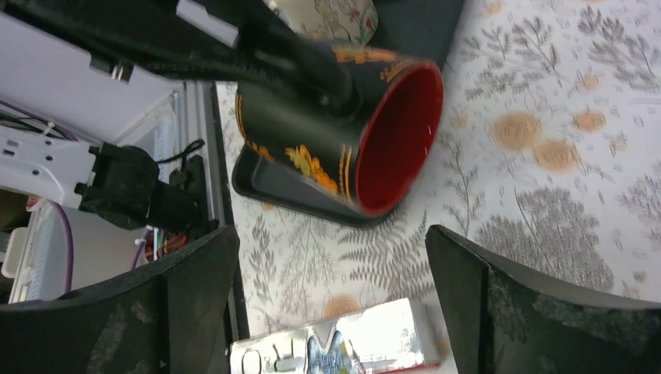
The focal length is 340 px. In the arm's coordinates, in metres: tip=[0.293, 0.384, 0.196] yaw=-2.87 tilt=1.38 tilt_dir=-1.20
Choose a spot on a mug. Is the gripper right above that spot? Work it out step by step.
Mug: pixel (312, 125)
Where the gripper would land: (433, 297)
Error right in the image: about -0.018 m
Error up in the image: about 0.071 m
Image right, in the arm's axes = (cos(yaw), sin(yaw)) = (cos(-2.87), sin(-2.87)) = (-0.963, -0.268)
Image up, in the arm's axes = (-sin(yaw), cos(yaw)) = (0.268, -0.963)
Move = error right * image right + error up * image up = -0.018 * (-0.963, -0.268) + 0.071 * (0.268, -0.963) = (0.036, -0.064) m
New position = tip + move = (0.293, 0.384) + (0.036, -0.064) = (0.329, 0.320) m
Length of the move = sqrt(0.036^2 + (-0.064)^2) = 0.073 m
Lined up (within 0.02 m)? 0.073 >= 0.02, so no
